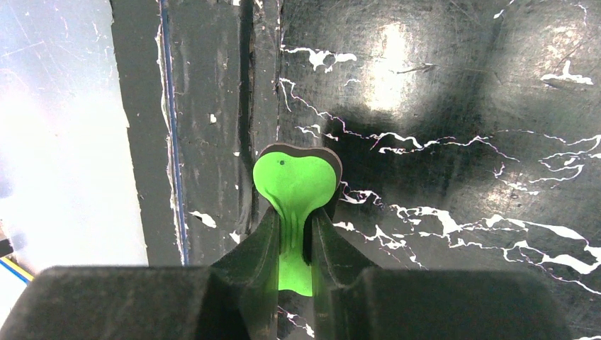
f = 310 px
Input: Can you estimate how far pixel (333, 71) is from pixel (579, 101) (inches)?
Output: 4.2 in.
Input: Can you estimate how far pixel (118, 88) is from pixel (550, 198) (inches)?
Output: 11.7 in.
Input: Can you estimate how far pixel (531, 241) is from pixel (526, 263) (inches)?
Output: 0.5 in.
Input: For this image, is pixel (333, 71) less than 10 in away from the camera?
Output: Yes.
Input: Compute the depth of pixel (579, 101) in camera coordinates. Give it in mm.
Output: 120 mm.
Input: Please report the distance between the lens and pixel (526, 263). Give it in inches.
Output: 5.9 in.
